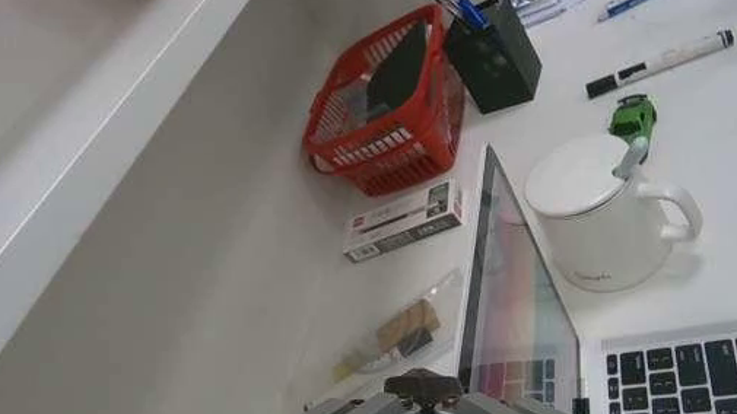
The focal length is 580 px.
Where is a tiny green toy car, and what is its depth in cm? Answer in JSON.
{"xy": [634, 118], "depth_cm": 54.4}
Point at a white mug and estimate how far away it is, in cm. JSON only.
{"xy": [612, 235], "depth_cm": 42.1}
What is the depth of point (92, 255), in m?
0.462
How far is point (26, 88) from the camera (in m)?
0.450
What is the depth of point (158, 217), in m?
0.524
